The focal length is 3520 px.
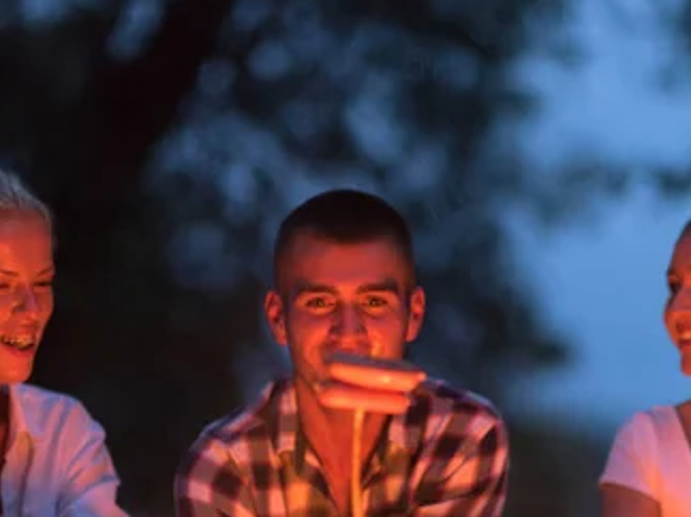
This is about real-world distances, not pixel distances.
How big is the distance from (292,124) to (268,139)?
11 centimetres

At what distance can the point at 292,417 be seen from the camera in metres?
7.67

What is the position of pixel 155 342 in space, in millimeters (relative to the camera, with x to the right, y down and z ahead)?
(-721, 320, 13346)

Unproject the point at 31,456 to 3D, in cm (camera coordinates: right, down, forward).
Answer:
(-68, 43, 761)

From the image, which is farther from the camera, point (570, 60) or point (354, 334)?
point (570, 60)

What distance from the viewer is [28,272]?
7571 millimetres

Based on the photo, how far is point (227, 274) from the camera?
45.2ft

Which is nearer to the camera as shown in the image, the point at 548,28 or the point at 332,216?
the point at 332,216

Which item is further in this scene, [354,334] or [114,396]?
[114,396]

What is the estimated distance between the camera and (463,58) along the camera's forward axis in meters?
13.2

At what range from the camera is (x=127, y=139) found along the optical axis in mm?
12768

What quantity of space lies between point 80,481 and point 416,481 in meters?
0.72

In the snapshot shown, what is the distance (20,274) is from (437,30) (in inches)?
218

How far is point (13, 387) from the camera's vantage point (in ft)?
25.4

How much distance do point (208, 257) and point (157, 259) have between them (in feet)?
1.52

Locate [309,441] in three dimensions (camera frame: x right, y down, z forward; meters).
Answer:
(-0.08, 0.40, 7.67)

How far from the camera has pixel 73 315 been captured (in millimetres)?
12599

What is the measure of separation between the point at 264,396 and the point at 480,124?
5599 mm

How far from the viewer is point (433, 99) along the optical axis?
1325 centimetres

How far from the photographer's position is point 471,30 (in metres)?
12.9

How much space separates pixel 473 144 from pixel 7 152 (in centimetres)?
207
